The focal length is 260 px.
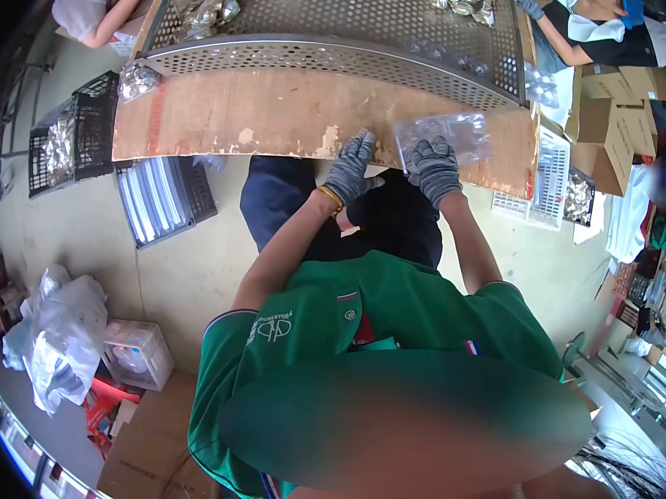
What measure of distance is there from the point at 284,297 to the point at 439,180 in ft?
1.052

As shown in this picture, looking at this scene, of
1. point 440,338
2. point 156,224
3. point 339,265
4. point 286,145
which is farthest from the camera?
point 156,224

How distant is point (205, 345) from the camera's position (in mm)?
288

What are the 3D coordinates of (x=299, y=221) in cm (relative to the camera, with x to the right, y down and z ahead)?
(-5.6, -4.6, 41.7)

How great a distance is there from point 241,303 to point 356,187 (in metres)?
0.277

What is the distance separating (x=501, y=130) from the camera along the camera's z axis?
53.1cm

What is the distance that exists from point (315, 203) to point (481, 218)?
1055 millimetres

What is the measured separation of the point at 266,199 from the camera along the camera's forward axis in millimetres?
498

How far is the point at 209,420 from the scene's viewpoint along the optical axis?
0.565 ft

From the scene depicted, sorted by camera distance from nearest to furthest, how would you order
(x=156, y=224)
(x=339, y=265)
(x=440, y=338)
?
(x=440, y=338)
(x=339, y=265)
(x=156, y=224)

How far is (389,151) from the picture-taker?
1.702 ft

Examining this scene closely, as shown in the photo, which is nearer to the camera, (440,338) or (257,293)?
(440,338)

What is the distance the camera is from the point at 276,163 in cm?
50.6

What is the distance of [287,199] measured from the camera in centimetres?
50.9

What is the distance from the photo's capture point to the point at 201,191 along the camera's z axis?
36.20 inches

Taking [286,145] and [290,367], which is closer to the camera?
[290,367]

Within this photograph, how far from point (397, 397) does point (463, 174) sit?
0.550 meters

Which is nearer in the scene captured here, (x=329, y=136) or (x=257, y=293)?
(x=257, y=293)

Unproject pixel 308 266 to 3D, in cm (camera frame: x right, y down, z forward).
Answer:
(-3.7, 2.6, 38.5)

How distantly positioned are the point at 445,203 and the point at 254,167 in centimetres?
38.9

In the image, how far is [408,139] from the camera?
496 millimetres

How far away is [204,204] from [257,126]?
1.860 ft

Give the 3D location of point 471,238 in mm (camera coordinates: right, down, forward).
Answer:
(230, -19, 385)
